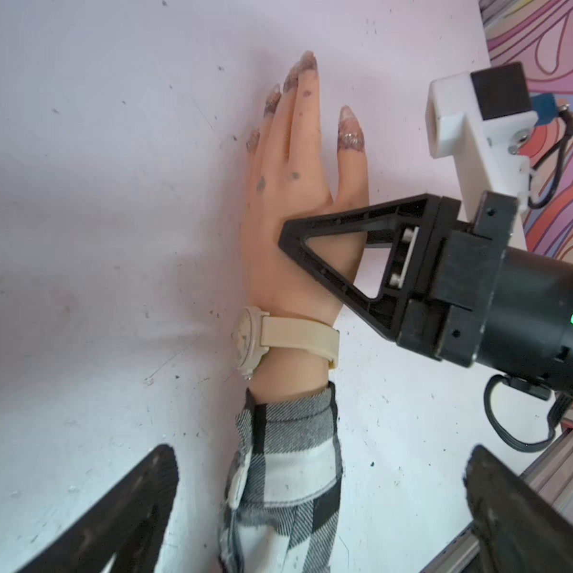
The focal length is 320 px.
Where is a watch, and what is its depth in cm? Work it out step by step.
Location: (292, 336)
Edge pixels: (235, 344), (338, 331)
Apparent span = √((338 - 235)² + (344 - 331)²) = 104 px
Real span ≈ 5.9 cm
Depth = focal length × real span / apparent span = 320 × 5.9 / 104 = 18.2 cm
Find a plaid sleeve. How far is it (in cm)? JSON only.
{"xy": [287, 476], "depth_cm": 16.1}
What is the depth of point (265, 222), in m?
0.19
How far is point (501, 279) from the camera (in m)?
0.15
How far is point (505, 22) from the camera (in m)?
0.61
